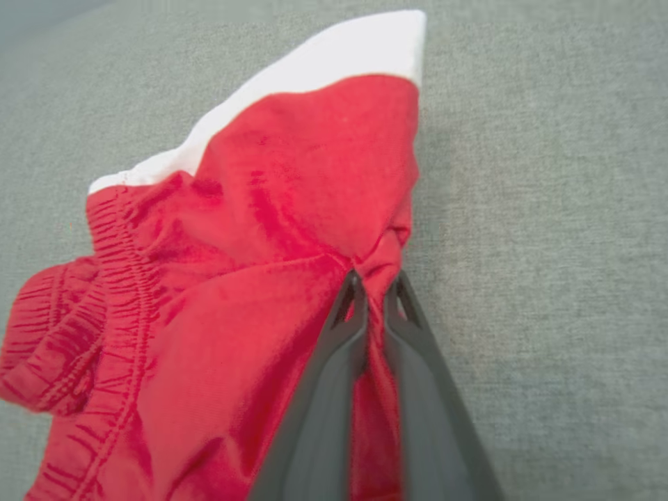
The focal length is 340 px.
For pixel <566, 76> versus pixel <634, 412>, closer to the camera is pixel <634, 412>.
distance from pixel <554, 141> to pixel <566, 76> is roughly 3.4 cm
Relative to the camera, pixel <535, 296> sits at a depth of 11.7 cm.
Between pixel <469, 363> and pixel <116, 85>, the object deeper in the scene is pixel <116, 85>.
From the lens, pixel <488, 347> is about 11.7 cm away.
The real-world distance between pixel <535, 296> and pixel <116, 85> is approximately 26.5 cm.
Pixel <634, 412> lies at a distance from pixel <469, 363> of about 5.3 cm.
